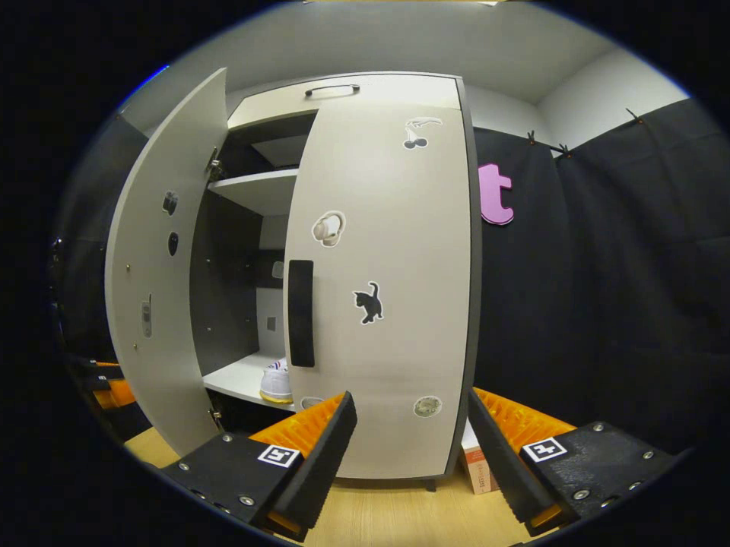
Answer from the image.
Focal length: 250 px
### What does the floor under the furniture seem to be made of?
It seems to be made of light-coloured wood or a wood-look laminate.

### Find the depth of the shoe seen at (276, 382). Measure in centimetres. Format: JSON
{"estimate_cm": 33.0}

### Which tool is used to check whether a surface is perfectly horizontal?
A spirit level

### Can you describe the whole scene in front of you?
A pale cabinet with dark sides stands in front of me, with its left door open and its right door closed and decorated with stickers. A light-coloured shoe sits on a shelf inside. Black cloth hangs behind the cabinet, with a pink letter t on it, and my black and orange gripper jaws are in the foreground.

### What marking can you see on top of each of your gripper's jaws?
Each jaw carries a small square black-and-white marker tag.

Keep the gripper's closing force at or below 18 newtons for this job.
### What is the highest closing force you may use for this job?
The highest closing force I may use is 18 newtons.

### Which is the far one, the surface at (468, 230) or the cabinet shelf seen at (237, 376)? Format: JSON
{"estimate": "cabinet shelf seen at (237, 376)"}

